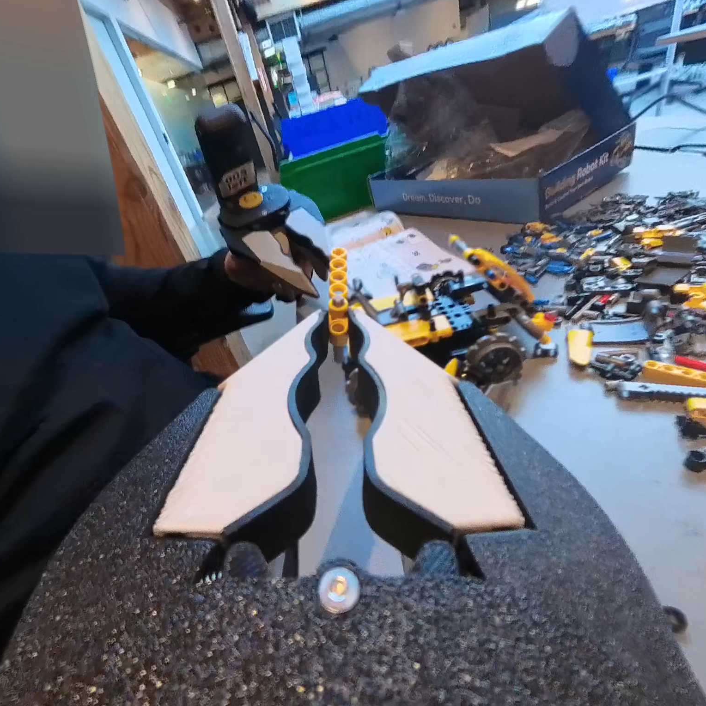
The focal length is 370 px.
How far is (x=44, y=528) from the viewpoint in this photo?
0.597ft

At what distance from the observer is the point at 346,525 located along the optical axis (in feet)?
0.65

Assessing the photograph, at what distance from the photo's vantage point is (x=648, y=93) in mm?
3757

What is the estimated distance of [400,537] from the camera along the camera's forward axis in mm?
73

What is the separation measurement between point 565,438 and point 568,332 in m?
0.10

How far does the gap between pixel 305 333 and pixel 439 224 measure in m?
0.50

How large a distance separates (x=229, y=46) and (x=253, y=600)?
227.65 inches

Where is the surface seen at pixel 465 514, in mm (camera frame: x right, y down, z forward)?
(20, 28, 66)

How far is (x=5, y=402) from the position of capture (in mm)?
197

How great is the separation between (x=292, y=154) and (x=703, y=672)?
3.708 ft

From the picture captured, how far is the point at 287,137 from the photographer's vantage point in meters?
0.98

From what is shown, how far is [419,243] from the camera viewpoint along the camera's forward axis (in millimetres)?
490

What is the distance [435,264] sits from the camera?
438mm

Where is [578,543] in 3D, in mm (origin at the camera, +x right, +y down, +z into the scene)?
(37, 31, 63)

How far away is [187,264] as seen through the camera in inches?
17.96

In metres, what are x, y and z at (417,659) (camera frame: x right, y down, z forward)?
(0.008, 0.037, 0.046)

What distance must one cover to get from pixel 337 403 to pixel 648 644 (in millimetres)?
235

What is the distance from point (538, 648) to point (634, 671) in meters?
0.01
